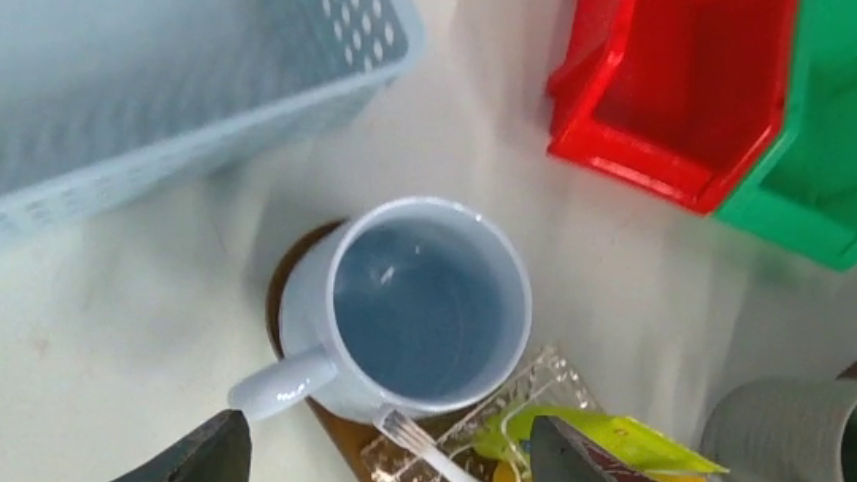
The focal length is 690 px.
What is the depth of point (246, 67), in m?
0.386
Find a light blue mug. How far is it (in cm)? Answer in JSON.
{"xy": [407, 294], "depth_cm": 36.8}
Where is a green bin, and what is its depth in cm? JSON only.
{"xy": [832, 191], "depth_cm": 49.4}
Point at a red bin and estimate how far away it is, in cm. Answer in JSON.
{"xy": [668, 81], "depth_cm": 47.8}
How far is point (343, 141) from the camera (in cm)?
40.1
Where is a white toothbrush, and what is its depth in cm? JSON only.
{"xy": [397, 425], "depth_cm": 29.3}
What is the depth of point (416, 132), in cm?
41.8
